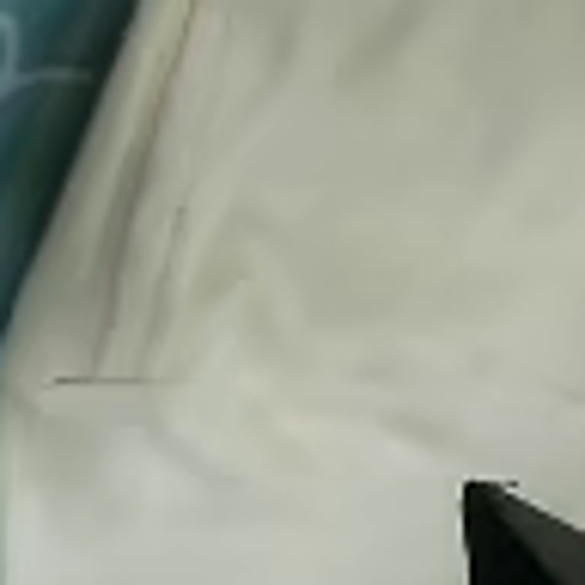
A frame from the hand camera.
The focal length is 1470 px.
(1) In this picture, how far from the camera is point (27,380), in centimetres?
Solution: About 19.1 centimetres.
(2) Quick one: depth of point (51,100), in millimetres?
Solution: About 164 millimetres.
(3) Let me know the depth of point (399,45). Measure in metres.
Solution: About 0.194 metres.
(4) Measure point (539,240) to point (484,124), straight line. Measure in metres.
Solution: About 0.036 metres.
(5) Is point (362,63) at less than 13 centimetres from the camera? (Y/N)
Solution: N.
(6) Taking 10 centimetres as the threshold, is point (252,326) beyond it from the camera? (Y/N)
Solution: Y.
